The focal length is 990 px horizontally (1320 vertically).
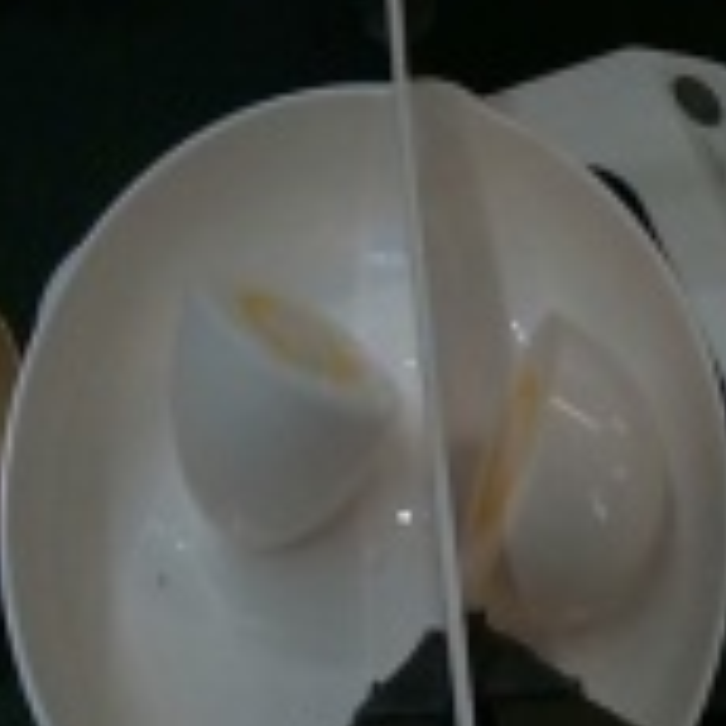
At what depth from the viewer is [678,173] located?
0.736 ft

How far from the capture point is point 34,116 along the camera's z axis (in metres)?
0.271

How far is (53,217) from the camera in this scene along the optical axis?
25.6 centimetres

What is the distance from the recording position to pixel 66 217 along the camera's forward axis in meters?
0.256

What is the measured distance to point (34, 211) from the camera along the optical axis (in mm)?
257

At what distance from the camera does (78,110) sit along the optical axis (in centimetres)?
27.2
